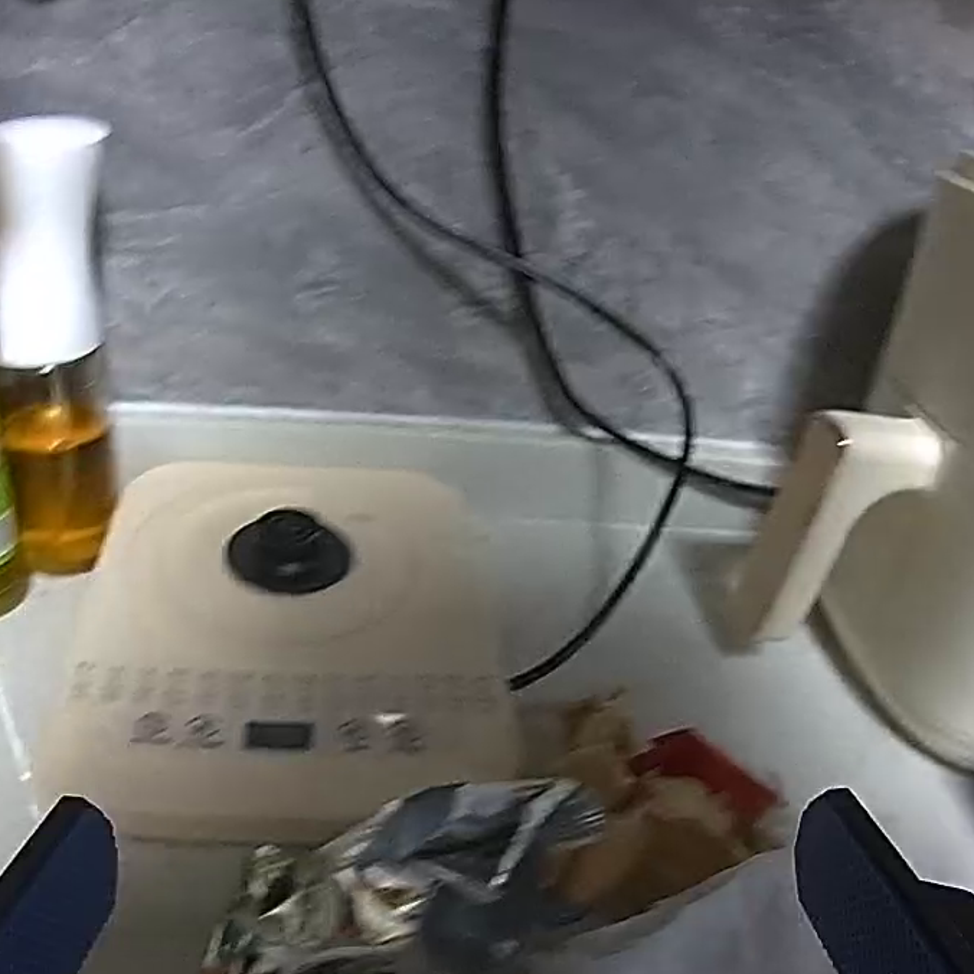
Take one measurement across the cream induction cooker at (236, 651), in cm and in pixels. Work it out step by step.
Real size: about 17.0 cm
Opposite edges: (72, 651), (499, 651)
Size in the image = 499 - 72 = 427 px
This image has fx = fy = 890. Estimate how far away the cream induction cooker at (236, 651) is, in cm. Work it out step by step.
Depth = focal length * real size / size in the image = 890 * 17.0 / 427 = 35.4 cm
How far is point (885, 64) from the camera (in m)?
0.373
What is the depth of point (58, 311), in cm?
34.2
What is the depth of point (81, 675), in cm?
31.1
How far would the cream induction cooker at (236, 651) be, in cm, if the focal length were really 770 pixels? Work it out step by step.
Depth = focal length * real size / size in the image = 770 * 17.0 / 427 = 30.7 cm
